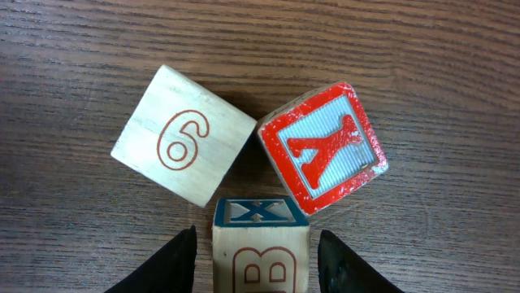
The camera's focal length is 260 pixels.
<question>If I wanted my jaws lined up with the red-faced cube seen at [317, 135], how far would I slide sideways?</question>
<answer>The lateral move that lines the hand up with the red-faced cube seen at [317, 135] is 2 centimeters right.</answer>
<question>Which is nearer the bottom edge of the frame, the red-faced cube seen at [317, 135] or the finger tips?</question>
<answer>The finger tips are nearer the bottom of the frame than the red-faced cube seen at [317, 135].</answer>
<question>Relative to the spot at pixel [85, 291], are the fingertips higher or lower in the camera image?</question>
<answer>The fingertips are higher in the camera image.</answer>
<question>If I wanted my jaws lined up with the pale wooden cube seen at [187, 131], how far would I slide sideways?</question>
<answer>The lateral move that lines the hand up with the pale wooden cube seen at [187, 131] is 2 centimeters left.</answer>
